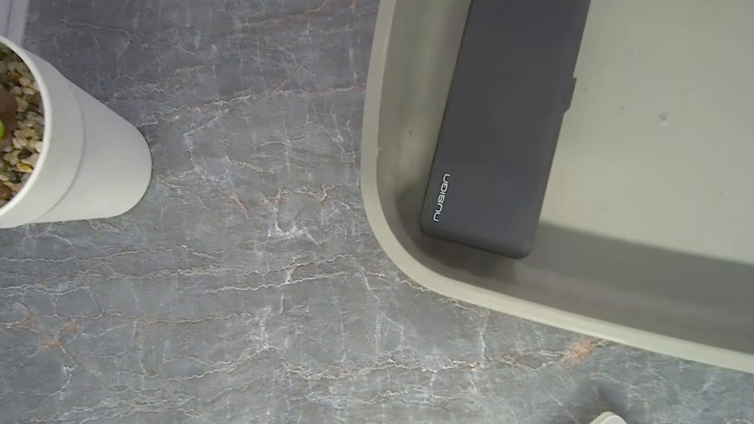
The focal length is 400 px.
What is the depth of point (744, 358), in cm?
19.4
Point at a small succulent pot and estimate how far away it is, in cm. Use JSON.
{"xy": [87, 165], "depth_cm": 21.9}
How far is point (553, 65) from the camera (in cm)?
23.1
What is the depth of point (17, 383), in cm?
28.6
